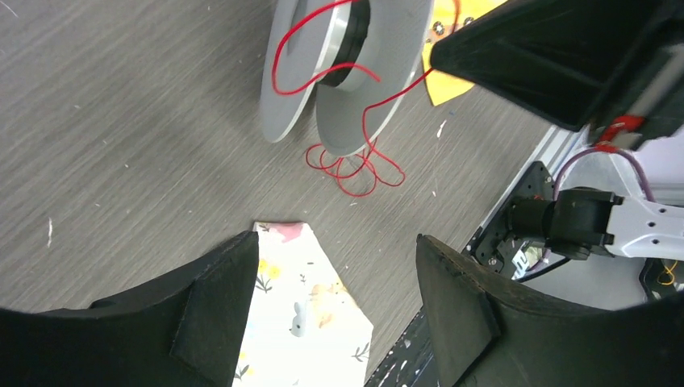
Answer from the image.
**What's the fingertip-to-target distance if the target is the thin reddish coil @ 331,169? In meters, please. Answer in a sentence.**
Measured at the fingertips, my distance to the thin reddish coil @ 331,169 is 0.268m.

**Closer to the TCP: the spool @ 369,34 or the patterned cloth @ 305,350? Answer in a sentence.**
Of the two candidates, the spool @ 369,34 and the patterned cloth @ 305,350, the one nearest the TCP is the spool.

